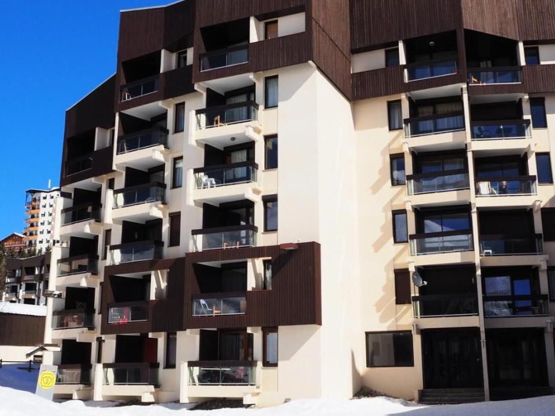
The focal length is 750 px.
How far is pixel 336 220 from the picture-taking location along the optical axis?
35975mm

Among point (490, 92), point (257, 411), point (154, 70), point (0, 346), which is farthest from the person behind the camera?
point (0, 346)

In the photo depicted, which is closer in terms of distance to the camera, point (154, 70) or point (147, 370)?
point (147, 370)

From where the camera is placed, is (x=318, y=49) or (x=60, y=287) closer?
(x=318, y=49)

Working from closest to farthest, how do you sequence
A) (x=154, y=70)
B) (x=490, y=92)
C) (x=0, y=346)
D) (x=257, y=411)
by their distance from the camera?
(x=257, y=411), (x=490, y=92), (x=154, y=70), (x=0, y=346)

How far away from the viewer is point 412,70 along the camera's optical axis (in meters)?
38.5

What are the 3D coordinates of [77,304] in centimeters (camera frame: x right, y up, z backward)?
(-1189, -570, -4532)

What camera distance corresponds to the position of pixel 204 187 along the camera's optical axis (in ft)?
121

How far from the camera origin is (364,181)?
3877 centimetres

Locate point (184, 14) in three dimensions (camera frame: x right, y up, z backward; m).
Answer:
(-5.06, 10.48, -40.61)

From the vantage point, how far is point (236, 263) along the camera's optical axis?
36523 mm

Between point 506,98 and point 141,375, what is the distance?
2301 cm

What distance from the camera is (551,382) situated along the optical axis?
34.4 m

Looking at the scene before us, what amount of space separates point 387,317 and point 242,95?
1349 cm

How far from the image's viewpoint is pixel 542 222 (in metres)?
36.8

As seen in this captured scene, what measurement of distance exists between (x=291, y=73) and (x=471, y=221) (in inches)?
451

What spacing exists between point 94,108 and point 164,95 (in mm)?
7854

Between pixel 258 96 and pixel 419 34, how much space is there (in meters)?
8.97

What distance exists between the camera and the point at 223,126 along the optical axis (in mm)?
37004

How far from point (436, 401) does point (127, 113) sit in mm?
22832

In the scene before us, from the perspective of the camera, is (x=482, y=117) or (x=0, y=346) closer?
(x=482, y=117)

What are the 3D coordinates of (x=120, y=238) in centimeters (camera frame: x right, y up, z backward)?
(-863, -168, -4181)

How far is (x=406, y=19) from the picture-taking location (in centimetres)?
3883
